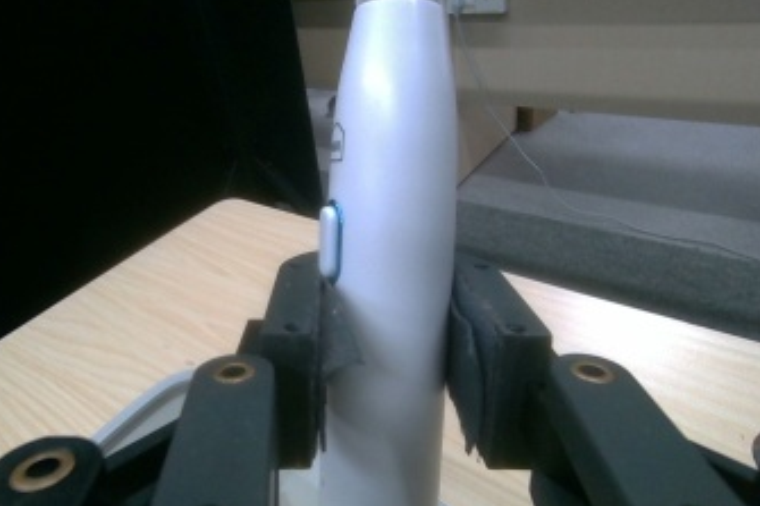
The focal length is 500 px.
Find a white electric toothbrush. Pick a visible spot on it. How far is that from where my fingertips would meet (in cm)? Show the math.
Where the fingertips would meet: pixel (376, 287), depth: about 11.2 cm
White electric toothbrush: pixel (389, 209), depth: about 8.5 cm
Ahead = object depth - fingertip depth = 8.5 - 11.2 = -2.7 cm
Right of the fingertips: about 0.0 cm
Down from the fingertips: about -1.5 cm
Straight-line distance = sqrt(ahead^2 + right^2 + down^2) = sqrt((-2.7)^2 + 0.0^2 + (-1.5)^2) = 3.1 cm
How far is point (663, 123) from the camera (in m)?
1.859
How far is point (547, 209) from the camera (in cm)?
152.3
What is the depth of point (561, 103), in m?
1.355
